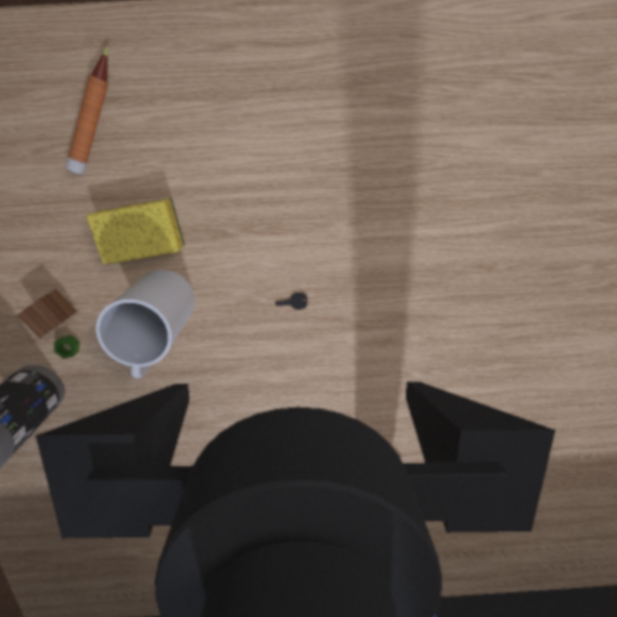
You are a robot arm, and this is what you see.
Query: closer to camera: the mug at pixel column 140, row 325 or the marker at pixel column 88, row 116?
Result: Closer: the marker
Query: What depth would a depth sensor at the camera report for the surface at column 517, row 179?
Result: About 474 mm from the camera.
Query: The key at pixel column 294, row 301 and the mug at pixel column 140, row 325: distance?
Result: They're about 188 mm apart.
Query: Looking at this photo, what's the depth of the surface at column 37, row 556?
Result: That's 652 mm.
Query: Distance between the sponge at pixel column 135, row 231 and the block at pixel column 47, row 313 please
Result: Approximately 147 mm.
Query: The key at pixel column 294, row 301 is how far from the camera?
Result: About 512 mm.
Query: How far back from the lens is the nut at pixel column 63, row 350?
Result: Estimated at 520 mm.
